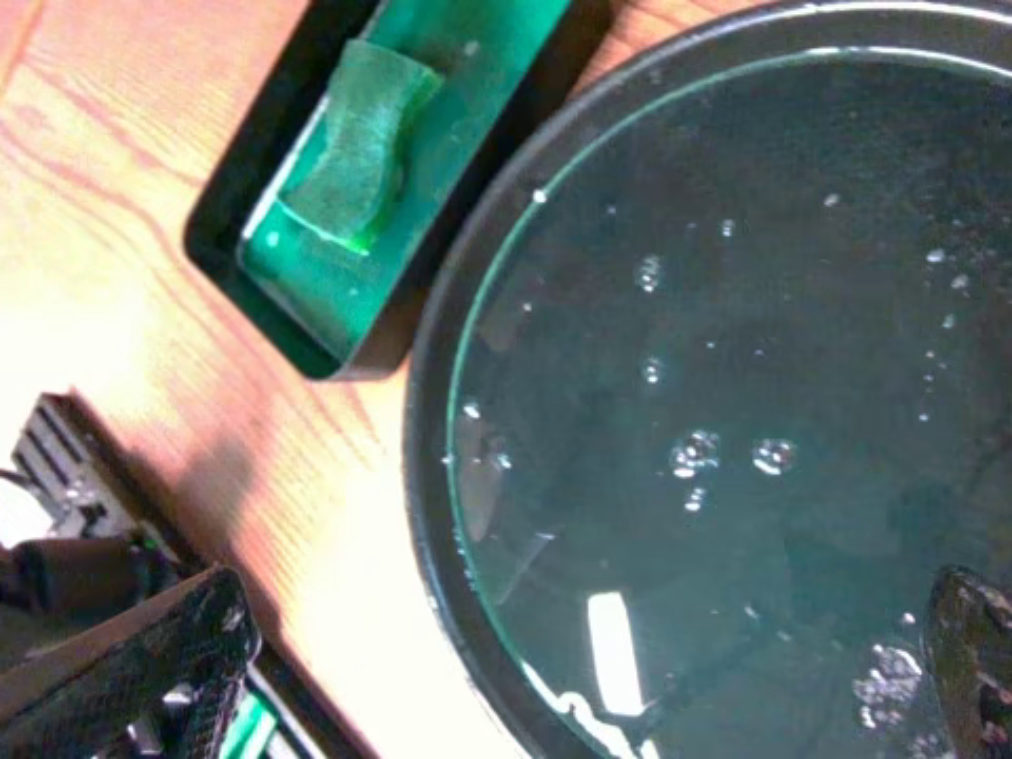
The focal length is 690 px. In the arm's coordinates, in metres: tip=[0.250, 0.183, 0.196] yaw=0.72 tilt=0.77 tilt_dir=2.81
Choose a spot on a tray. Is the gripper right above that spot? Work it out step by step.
Tray: at (854, 317)
Spot straight below the gripper: (799, 563)
Gap right in the picture ≈ 0.029 m
Gap up in the picture ≈ 0.097 m
Picture right, in the arm's axes = (cos(yaw), sin(yaw)) = (cos(0.72), sin(0.72)) = (0.752, 0.659)
Picture up, in the arm's axes = (-sin(yaw), cos(yaw)) = (-0.659, 0.752)
Move = gap right * picture right + gap up * picture up = 0.029 * (0.752, 0.659) + 0.097 * (-0.659, 0.752) = (-0.042, 0.092) m
Goal = tip + move = (0.250, 0.183) + (-0.042, 0.092) = (0.208, 0.275) m
Distance to move = sqrt((-0.042)^2 + 0.092^2) = 0.101 m
Lined up (within 0.02 m)? 0.101 >= 0.02, so no
